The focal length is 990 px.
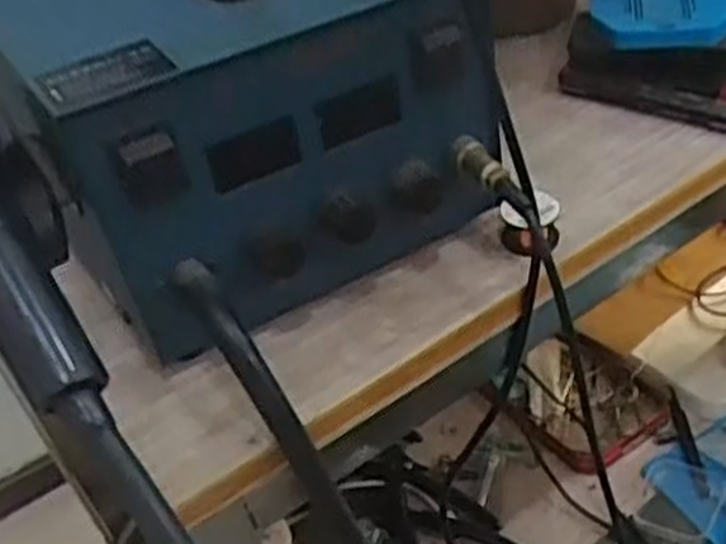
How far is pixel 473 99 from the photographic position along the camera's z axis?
0.465 m

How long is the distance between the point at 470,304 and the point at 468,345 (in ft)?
0.064

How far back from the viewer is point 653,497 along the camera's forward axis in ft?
2.332

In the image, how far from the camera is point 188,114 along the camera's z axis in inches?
15.93

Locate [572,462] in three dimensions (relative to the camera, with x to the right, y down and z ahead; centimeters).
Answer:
(16.2, 14.8, 75.1)

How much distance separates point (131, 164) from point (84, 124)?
0.022m

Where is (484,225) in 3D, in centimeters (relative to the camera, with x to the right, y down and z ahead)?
(6.3, -2.3, 51.5)

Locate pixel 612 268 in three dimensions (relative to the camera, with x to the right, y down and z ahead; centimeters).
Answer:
(13.3, -0.3, 52.2)

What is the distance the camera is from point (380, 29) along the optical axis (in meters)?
0.434

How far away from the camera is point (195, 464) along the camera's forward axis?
1.411 ft

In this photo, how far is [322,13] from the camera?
418 mm

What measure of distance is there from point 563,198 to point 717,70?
0.420 ft

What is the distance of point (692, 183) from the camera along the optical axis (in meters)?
0.525

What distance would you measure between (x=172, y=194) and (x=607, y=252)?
0.217 m

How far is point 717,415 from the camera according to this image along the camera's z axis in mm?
762

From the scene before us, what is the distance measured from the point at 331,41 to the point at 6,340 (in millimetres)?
169

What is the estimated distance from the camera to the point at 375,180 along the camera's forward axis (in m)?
0.464

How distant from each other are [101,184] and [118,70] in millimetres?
42
